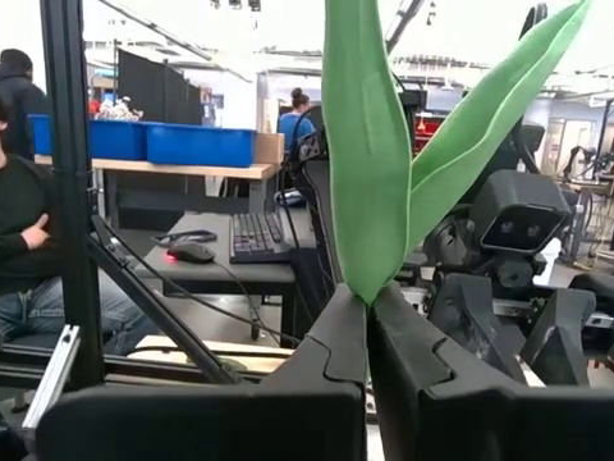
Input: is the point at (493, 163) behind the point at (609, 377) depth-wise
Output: no
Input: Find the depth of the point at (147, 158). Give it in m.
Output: 2.12 meters
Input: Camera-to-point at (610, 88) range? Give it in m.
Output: 4.24 meters
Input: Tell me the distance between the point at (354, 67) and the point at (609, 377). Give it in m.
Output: 2.99 meters
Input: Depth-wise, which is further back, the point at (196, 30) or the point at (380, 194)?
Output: the point at (196, 30)
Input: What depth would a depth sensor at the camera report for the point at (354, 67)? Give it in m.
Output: 0.09 meters
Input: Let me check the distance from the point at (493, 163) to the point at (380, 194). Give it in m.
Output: 0.25 meters
